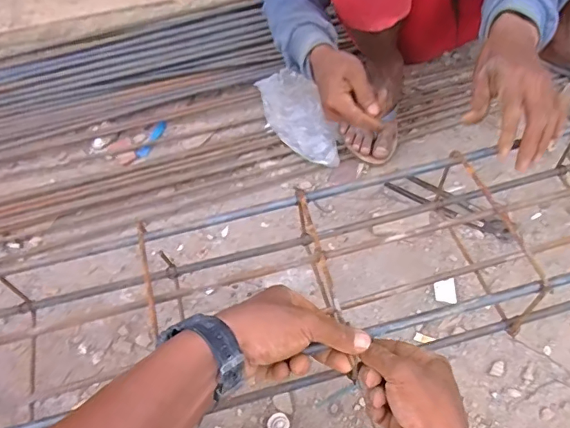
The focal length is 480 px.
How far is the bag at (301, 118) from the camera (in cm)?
92.9
